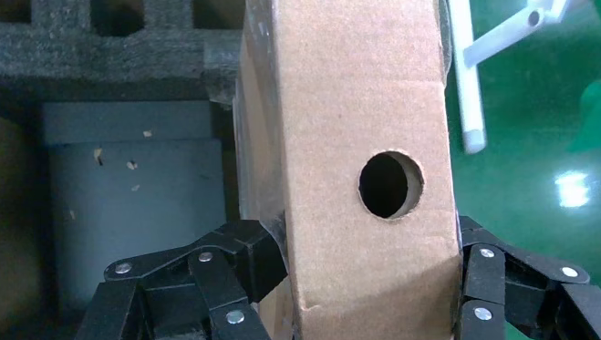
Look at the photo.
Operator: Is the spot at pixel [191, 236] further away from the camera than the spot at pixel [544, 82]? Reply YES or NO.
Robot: NO
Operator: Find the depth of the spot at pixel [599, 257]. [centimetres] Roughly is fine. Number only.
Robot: 112
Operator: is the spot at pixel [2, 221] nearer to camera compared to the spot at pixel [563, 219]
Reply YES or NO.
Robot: YES
